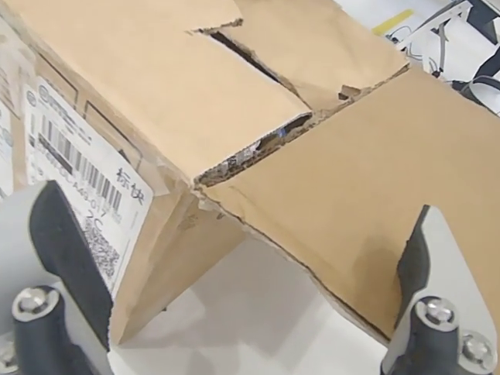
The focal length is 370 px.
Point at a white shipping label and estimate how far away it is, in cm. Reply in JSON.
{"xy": [108, 196], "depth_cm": 16.4}
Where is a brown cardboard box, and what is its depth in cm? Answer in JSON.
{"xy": [194, 80], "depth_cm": 16.3}
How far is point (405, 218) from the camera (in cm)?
16.8
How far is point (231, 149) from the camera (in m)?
0.15
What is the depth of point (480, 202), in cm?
20.1
